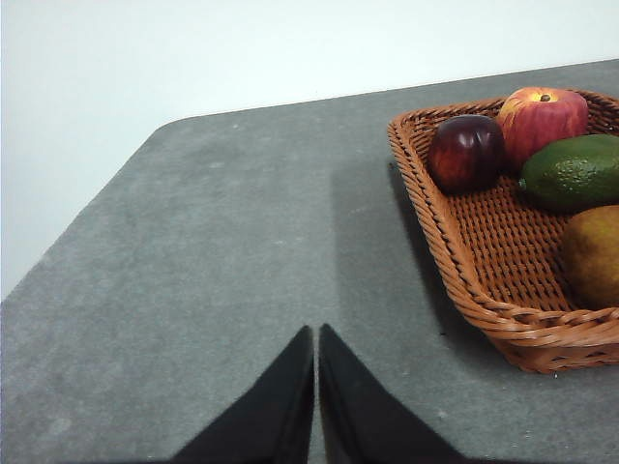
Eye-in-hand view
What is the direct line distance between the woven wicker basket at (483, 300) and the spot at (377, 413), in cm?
Roughly 14.2 centimetres in a straight line.

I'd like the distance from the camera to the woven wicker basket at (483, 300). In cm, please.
Roughly 20.3 centimetres from the viewpoint.

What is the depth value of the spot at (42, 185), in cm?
It's about 77.6 centimetres away.

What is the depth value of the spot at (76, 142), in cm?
Its depth is about 74.0 centimetres.

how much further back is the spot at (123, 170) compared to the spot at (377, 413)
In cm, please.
Around 49.6 centimetres, I think.

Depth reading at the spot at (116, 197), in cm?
Its depth is about 50.0 centimetres.

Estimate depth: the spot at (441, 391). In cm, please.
Approximately 23.4 centimetres.

